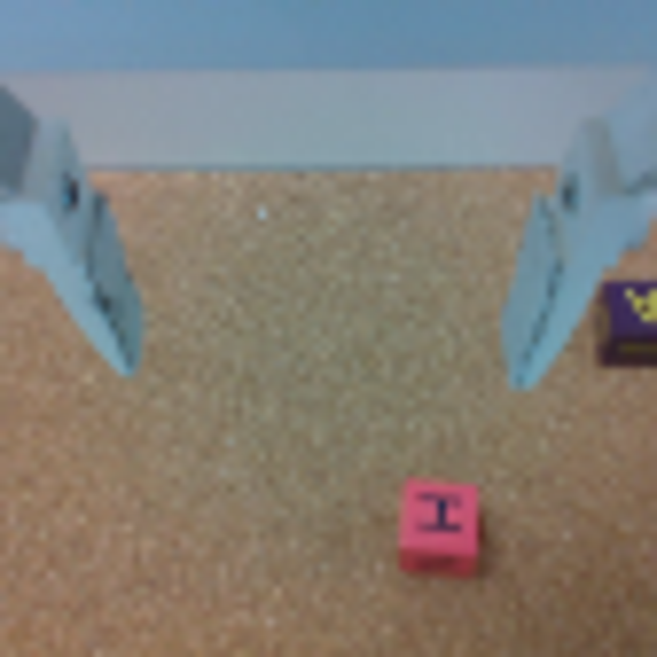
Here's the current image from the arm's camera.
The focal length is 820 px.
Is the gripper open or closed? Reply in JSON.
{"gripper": "open"}

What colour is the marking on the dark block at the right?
The marking on it is yellow.

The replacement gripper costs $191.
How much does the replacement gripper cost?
The replacement gripper costs $191.

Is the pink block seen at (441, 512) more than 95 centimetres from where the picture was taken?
No.

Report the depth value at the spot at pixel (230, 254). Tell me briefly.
From the lens, the spot at pixel (230, 254) is about 51.7 centimetres away.

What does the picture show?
A gripper's two jaws are seen above a speckled brown surface with a pink cube and a dark purple block on it.

